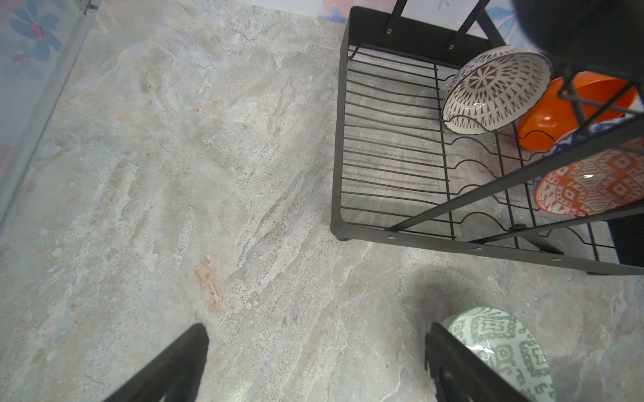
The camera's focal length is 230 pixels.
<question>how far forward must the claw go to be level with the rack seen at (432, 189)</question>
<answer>Around 22.4 cm to go.</answer>
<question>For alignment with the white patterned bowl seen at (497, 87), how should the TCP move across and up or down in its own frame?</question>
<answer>Move the gripper 24.9 cm right and 8.3 cm up.</answer>
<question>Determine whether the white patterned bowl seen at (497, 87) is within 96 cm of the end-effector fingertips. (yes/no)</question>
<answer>yes</answer>
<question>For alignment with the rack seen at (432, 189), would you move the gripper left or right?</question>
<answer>The answer is right.</answer>
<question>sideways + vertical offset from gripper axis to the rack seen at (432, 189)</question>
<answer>The sideways and vertical offset from the gripper's axis to the rack seen at (432, 189) is 16.0 cm right and 3.5 cm down.</answer>
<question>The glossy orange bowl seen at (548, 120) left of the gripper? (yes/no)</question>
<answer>no</answer>
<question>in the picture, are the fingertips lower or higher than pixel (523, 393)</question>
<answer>The fingertips are higher in the picture.</answer>
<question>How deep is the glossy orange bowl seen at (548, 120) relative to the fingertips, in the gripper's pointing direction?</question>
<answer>Close to 27.3 cm.</answer>
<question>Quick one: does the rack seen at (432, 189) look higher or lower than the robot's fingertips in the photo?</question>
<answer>In the photo, the rack seen at (432, 189) appears higher than the robot's fingertips.</answer>
